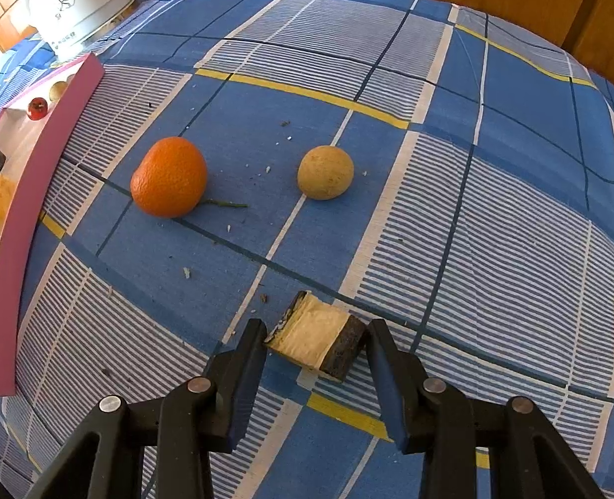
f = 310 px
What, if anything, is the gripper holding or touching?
The gripper is holding a small, blocky object with a pale tan face and dark brown sides between its two black fingers.
Does the tablecloth at [496, 221] fall at a range of less than 100 millimetres from the camera? Answer yes or no.
no
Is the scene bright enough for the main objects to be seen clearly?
Yes, it is adequately lit.
Camera-to-point at [250, 389] range? Spell it out.
eighty-eight millimetres
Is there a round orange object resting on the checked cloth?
Yes, there is.
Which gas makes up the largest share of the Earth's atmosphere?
Nitrogen
